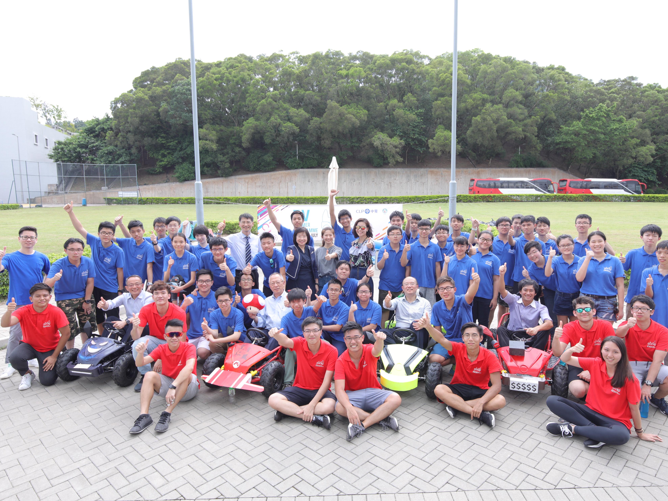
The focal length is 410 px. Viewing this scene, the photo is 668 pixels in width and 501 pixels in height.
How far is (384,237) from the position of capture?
730 cm

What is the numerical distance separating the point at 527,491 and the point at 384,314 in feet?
10.9

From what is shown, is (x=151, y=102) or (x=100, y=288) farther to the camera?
(x=151, y=102)

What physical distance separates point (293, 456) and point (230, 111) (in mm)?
48519

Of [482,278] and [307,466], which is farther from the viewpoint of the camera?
[482,278]

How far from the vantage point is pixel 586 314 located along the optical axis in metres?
4.79

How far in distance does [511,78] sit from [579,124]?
9106 mm

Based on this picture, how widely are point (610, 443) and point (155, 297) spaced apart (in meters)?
5.44

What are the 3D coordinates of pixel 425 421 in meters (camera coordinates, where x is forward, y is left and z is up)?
(4.56, -1.03, -1.92)

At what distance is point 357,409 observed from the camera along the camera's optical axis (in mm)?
4464

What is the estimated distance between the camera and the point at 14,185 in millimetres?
39746

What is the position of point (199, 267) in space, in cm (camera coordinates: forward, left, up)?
(682, 221, -29)

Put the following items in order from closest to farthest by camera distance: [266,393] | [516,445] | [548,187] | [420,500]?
[420,500] < [516,445] < [266,393] < [548,187]

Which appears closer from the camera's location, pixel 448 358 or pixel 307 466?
pixel 307 466

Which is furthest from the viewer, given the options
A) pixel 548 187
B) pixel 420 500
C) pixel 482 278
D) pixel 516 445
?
pixel 548 187

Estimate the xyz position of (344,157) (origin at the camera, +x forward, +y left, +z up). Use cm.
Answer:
(4908, -125, 1110)

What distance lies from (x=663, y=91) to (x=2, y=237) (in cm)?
6103

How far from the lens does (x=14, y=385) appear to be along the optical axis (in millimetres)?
5558

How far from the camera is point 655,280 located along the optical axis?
16.9ft

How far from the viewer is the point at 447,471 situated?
3.70m

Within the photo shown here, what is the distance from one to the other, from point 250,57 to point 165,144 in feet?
49.4

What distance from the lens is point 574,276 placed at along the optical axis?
19.3ft

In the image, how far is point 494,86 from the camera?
45530 millimetres
